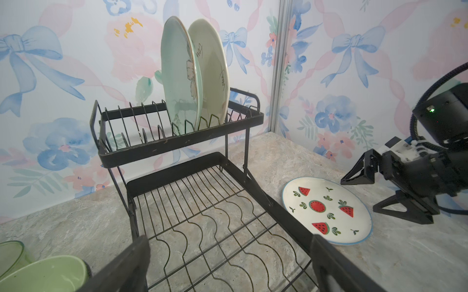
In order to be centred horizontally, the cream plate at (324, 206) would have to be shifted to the left.
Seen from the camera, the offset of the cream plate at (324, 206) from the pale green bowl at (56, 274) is 0.50m to the right, 0.03m up and 0.20m forward.
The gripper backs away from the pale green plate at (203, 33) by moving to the right.
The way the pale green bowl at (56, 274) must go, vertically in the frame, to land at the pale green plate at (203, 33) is up.
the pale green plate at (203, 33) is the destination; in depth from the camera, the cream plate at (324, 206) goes closer
